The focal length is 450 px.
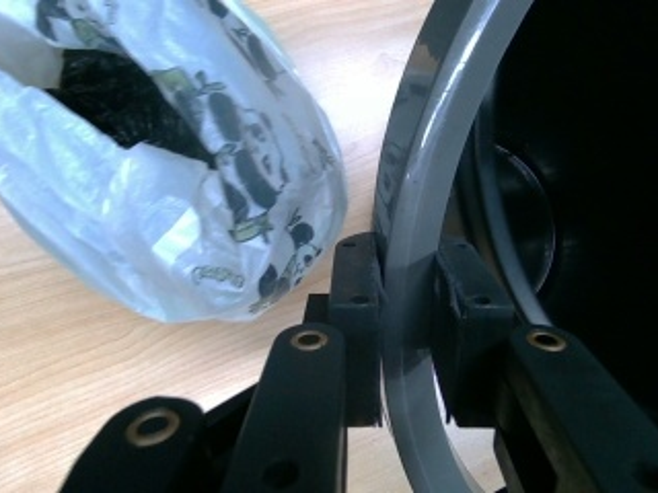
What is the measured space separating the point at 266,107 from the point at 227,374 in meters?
0.253

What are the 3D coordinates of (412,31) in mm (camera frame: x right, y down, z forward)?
(85, -217, 446)

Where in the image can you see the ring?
[412, 206]

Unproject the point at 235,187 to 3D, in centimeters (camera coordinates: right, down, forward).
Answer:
(-3.8, -2.4, 18.8)

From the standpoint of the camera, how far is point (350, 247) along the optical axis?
103 mm

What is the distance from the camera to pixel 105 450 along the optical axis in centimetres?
5.5

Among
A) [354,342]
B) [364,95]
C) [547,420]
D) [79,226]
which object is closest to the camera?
[547,420]

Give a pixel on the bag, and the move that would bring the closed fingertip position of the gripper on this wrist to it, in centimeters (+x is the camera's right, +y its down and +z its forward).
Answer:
(144, 175), offset (-10.9, -4.3, 11.8)

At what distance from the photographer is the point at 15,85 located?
23.0 cm

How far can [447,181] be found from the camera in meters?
0.088

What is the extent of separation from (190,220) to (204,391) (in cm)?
22.1

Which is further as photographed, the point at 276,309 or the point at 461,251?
the point at 276,309

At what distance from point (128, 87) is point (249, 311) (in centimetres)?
20.0

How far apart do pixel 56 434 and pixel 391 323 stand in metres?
0.389

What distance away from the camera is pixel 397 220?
0.090m

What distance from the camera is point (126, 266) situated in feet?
0.918

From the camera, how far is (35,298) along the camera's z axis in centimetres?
38.0

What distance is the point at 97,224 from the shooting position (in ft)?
0.856

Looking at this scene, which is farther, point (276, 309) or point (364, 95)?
point (364, 95)
